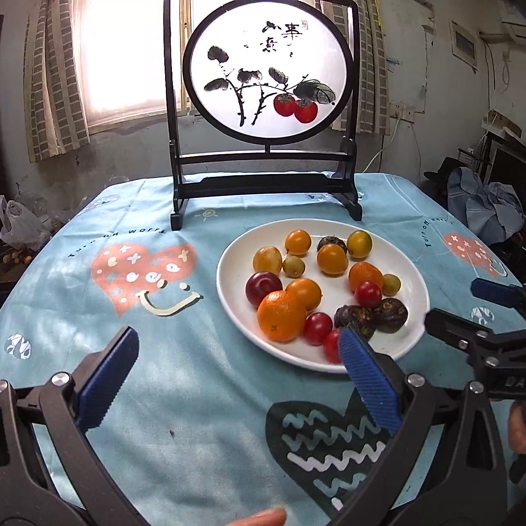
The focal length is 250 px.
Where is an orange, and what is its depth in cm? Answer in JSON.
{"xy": [281, 311], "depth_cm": 21.2}
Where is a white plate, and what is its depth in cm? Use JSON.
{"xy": [234, 267], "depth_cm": 30.6}
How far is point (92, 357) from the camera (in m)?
0.080
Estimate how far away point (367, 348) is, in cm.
8.8
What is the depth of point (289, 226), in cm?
36.9
